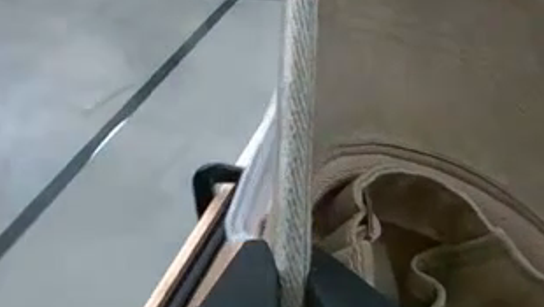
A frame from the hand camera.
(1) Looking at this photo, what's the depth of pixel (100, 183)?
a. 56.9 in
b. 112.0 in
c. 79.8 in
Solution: c
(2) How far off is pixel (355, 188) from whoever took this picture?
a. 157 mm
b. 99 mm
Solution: a
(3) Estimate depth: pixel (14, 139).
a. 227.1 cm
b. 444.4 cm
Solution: a
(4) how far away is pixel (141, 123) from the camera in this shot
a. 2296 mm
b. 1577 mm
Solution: a
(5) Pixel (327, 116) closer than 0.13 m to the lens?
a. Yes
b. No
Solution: b
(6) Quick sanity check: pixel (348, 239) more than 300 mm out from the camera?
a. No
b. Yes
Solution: a
